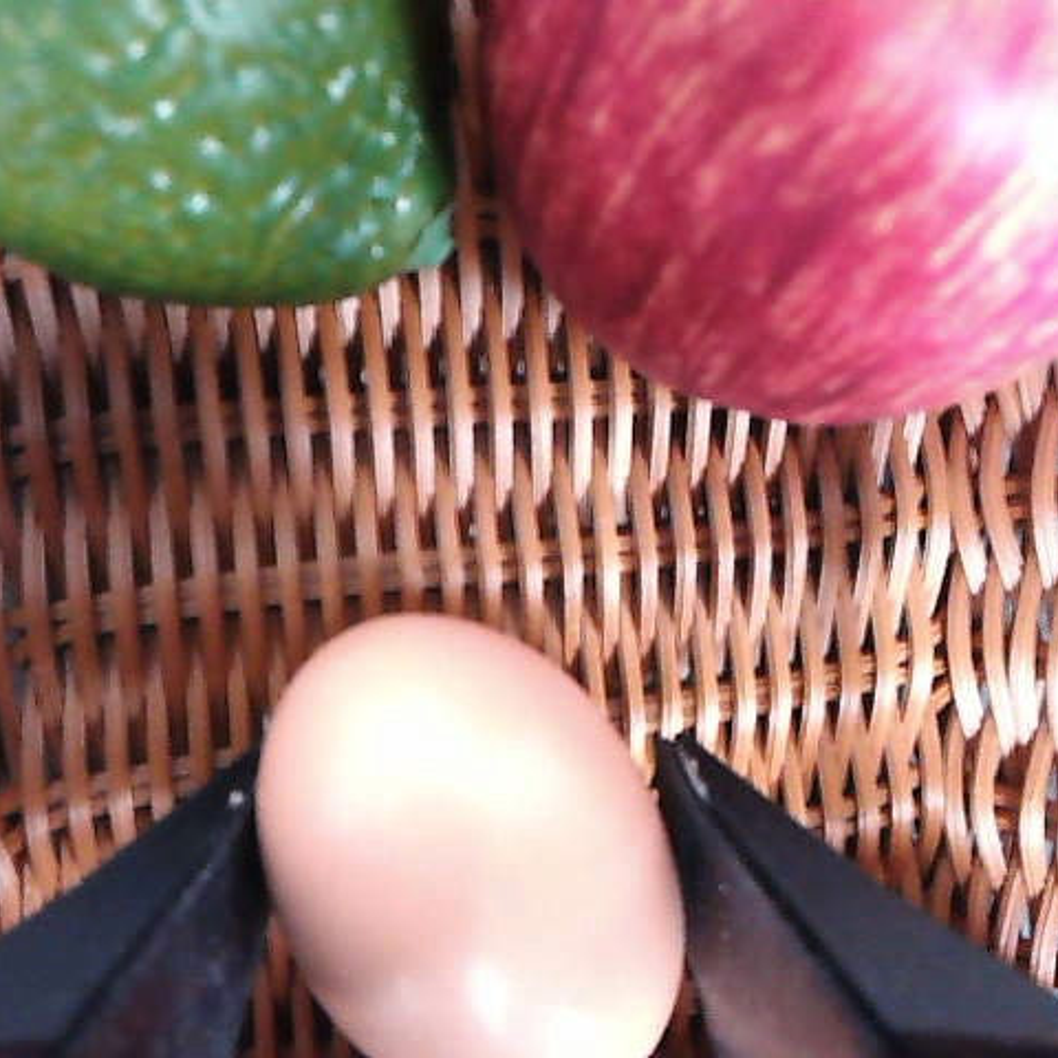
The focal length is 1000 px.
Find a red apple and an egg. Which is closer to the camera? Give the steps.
Red apple: at (829, 210), depth: about 6.8 cm
Egg: at (461, 832), depth: about 9.9 cm
Comparison: 6.8 < 9.9
Answer: red apple
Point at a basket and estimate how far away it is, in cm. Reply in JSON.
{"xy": [65, 519], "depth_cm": 12.6}
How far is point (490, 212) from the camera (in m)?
0.126
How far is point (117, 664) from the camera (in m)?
0.130
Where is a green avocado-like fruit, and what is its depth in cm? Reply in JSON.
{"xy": [241, 153], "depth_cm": 8.2}
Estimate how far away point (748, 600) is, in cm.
13.9
